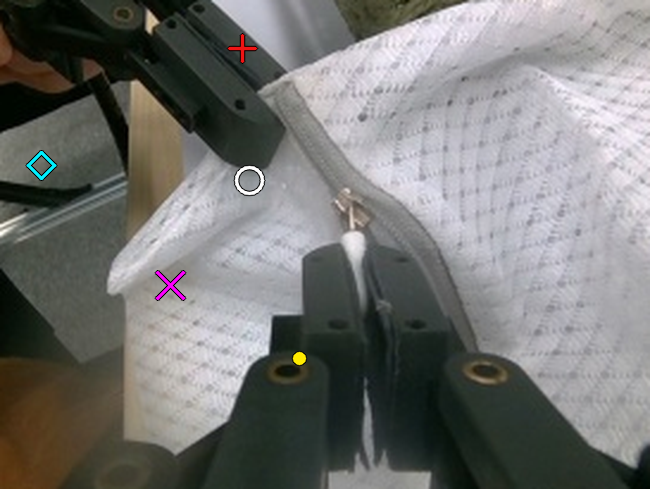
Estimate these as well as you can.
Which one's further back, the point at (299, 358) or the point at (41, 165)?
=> Ranking the point at (299, 358) and the point at (41, 165) by depth, the farther comes out as the point at (41, 165).
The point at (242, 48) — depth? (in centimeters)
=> The image puts the point at (242, 48) at a depth of 13.9 cm.
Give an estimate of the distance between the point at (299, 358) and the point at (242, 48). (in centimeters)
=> A straight line from the point at (299, 358) to the point at (242, 48) would be 9.9 cm long.
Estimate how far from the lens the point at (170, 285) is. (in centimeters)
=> Looking through the camera, the point at (170, 285) is about 16.6 cm away.
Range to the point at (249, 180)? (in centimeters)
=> The point at (249, 180) is at a depth of 15.1 cm.
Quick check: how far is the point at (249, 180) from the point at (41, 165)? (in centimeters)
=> From the point at (249, 180) to the point at (41, 165) it is 158.2 cm.
